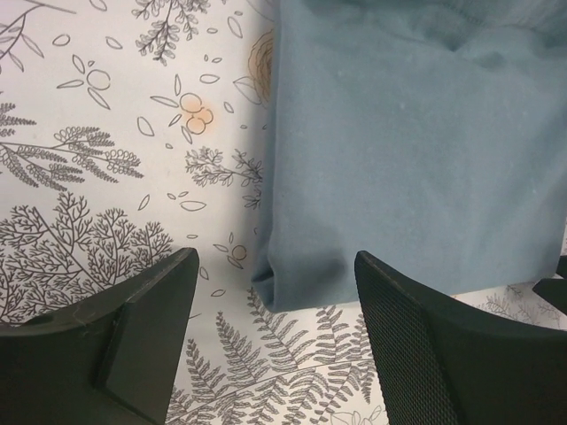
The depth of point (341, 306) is 19.8 centimetres.
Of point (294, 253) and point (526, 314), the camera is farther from point (526, 314).
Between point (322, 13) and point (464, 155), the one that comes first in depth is point (322, 13).
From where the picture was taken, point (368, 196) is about 17.9 centimetres away.
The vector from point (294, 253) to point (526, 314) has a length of 24.8 centimetres.
